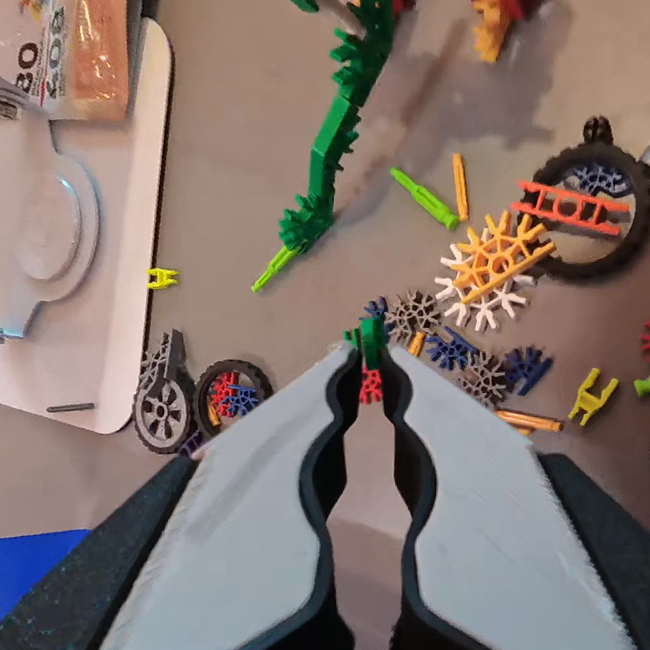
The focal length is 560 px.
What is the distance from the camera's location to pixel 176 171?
1.051 ft

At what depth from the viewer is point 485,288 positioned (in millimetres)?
204

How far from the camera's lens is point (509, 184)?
0.711 ft

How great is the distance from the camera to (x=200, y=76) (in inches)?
12.46

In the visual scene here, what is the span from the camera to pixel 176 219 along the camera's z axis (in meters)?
0.317

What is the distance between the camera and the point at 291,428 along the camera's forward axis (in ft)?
0.333

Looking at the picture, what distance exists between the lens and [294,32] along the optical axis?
0.284 m
